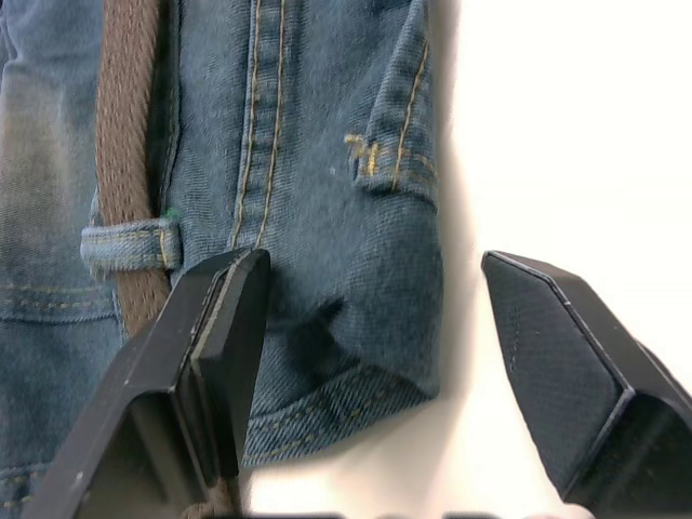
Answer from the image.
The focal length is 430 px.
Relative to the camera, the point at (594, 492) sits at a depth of 65 millimetres.
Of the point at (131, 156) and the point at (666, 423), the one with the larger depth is the point at (131, 156).
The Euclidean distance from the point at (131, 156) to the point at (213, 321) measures 76 millimetres.
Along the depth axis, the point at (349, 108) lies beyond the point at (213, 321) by 41 millimetres.
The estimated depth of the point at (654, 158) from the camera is 91 millimetres.
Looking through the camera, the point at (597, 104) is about 98 millimetres away.
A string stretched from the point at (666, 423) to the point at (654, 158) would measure 62 millimetres.
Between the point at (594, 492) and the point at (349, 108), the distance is 92 millimetres.
